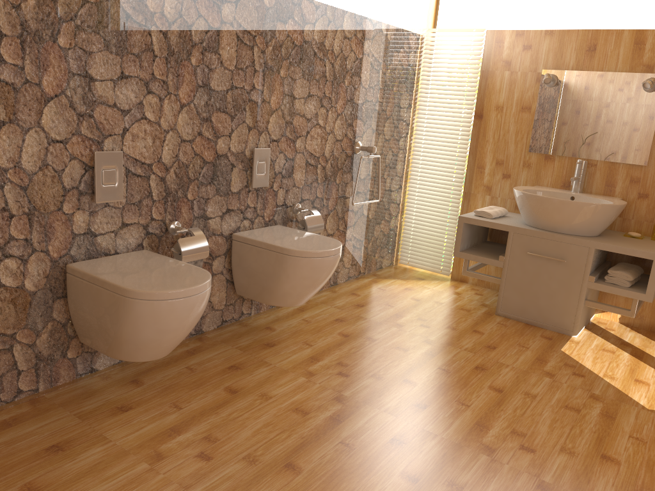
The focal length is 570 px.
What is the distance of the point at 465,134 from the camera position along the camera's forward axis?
398 centimetres

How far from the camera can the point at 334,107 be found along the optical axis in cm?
335

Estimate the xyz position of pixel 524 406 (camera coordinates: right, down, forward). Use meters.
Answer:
(0.84, 0.69, 2.43)

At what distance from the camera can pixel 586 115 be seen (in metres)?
3.51

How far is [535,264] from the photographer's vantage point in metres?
3.34

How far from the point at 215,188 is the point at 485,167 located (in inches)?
81.0

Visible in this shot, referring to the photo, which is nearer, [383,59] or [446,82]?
[383,59]

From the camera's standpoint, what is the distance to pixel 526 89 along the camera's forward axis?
370 cm

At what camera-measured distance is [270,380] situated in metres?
2.47

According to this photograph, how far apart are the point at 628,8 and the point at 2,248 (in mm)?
3584

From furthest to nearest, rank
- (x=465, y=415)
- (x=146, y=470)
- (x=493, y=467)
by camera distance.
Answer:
1. (x=465, y=415)
2. (x=493, y=467)
3. (x=146, y=470)

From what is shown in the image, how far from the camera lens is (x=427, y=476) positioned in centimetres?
191

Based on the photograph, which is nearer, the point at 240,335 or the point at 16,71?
the point at 16,71

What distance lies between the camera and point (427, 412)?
2.32 meters

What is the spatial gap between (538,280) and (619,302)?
2.12ft

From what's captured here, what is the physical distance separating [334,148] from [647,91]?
1.84m

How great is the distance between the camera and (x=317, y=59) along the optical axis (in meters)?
3.12

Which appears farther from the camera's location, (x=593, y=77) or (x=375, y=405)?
(x=593, y=77)

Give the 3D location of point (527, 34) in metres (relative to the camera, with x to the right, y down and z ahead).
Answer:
(1.28, -1.35, 3.64)

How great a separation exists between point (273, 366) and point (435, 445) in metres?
0.84

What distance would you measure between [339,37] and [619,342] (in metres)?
2.37

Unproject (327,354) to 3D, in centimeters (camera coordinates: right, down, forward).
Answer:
(0, 53, 277)

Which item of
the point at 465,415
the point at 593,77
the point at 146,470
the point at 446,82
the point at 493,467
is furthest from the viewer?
the point at 446,82
